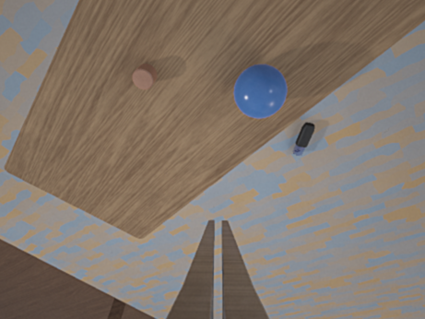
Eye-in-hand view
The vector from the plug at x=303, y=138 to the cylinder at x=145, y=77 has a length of 21 centimeters.
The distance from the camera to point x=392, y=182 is 38 centimeters.
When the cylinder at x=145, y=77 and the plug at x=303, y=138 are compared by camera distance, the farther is the plug.
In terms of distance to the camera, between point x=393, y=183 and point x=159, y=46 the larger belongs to point x=393, y=183.
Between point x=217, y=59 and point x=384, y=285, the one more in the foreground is point x=217, y=59.
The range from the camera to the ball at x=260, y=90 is 25 centimeters.
